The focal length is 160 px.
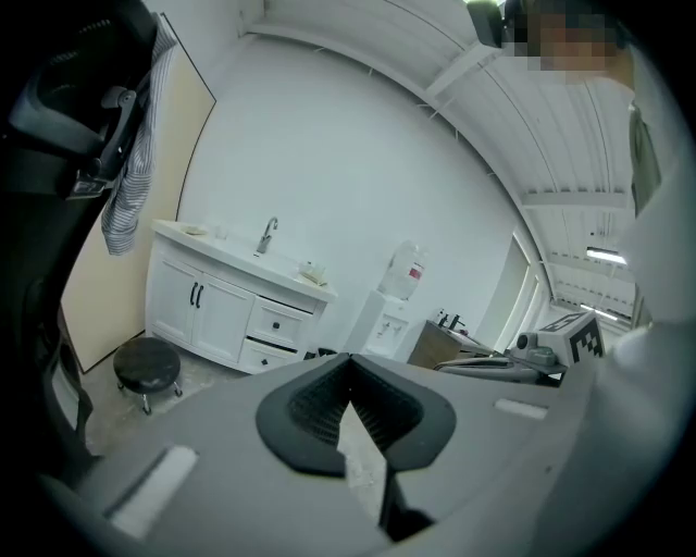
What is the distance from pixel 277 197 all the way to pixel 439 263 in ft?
5.149

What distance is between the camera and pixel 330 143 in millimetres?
1049

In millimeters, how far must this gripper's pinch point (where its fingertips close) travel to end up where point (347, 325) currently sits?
1337

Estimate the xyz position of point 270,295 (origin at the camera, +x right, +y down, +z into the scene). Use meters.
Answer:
(-0.367, 0.086, 0.737)

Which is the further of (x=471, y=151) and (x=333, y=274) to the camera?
(x=471, y=151)

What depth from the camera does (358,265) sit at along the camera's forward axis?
130.8 centimetres

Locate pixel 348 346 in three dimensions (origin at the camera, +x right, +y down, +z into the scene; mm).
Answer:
(11, 598, 1354)

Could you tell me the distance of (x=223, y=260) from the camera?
0.609 meters

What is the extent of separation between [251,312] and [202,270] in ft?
1.024

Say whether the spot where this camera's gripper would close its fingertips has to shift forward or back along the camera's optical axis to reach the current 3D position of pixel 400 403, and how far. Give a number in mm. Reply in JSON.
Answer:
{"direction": "back", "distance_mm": 55}

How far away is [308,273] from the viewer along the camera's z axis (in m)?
1.035

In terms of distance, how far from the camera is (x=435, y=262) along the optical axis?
1511 mm

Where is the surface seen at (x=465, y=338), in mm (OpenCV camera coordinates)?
(1371, 711, 1589)

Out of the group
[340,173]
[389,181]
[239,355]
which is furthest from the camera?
[389,181]

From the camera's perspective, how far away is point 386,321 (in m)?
1.146

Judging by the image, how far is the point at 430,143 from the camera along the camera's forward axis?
125.4cm

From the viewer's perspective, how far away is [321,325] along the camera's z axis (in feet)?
4.368

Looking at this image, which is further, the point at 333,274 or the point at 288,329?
the point at 333,274

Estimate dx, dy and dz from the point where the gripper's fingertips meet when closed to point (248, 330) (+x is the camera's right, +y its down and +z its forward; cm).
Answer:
(-50.2, 21.1, 61.9)

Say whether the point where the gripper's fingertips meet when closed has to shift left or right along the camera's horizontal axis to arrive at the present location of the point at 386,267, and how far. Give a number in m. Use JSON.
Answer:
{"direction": "right", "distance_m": 0.328}

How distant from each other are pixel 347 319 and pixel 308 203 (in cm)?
97.6

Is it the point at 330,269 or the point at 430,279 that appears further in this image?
the point at 430,279

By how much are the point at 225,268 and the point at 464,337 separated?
2.350 m

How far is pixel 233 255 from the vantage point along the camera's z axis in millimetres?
619

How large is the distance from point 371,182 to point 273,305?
114.2 cm

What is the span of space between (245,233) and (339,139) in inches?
39.99

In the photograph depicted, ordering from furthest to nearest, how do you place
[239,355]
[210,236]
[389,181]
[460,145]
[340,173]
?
[460,145] → [389,181] → [340,173] → [210,236] → [239,355]
